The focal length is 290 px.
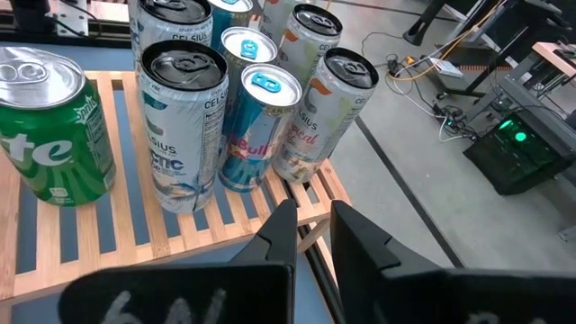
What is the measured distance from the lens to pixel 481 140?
7.612 feet

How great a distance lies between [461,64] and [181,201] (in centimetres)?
380.6

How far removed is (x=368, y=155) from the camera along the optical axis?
2.007 meters

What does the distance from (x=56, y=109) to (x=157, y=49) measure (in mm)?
73

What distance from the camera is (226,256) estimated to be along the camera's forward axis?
0.442 m

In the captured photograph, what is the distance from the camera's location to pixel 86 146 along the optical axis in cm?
21.1

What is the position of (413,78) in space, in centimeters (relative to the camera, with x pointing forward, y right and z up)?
(290.0, 121.9, 85.0)

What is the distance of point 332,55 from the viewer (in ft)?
0.850

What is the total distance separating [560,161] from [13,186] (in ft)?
8.695

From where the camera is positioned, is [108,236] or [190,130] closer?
[190,130]

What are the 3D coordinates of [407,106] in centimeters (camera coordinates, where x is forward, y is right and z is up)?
(255.9, 101.8, 50.1)

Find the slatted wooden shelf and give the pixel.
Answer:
(136, 243)

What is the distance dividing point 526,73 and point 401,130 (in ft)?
3.474

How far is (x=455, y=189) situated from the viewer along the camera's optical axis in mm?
2111

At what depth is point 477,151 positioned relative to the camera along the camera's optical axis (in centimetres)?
234.7

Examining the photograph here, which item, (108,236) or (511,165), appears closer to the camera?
(108,236)

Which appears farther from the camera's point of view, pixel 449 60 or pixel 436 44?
pixel 436 44

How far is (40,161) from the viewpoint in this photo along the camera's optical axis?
19.6 cm
